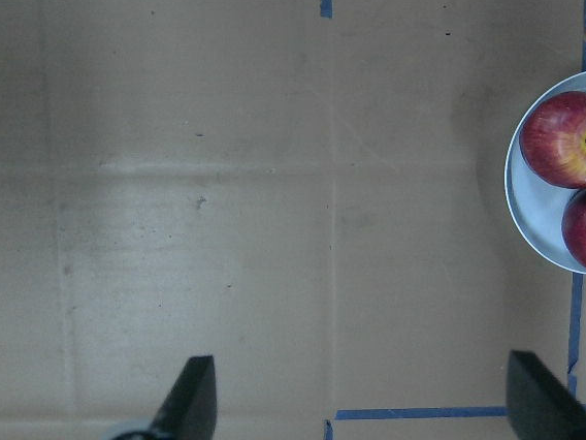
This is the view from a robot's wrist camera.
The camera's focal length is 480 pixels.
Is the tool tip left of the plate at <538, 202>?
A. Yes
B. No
A

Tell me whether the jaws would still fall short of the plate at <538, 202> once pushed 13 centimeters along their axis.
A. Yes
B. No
A

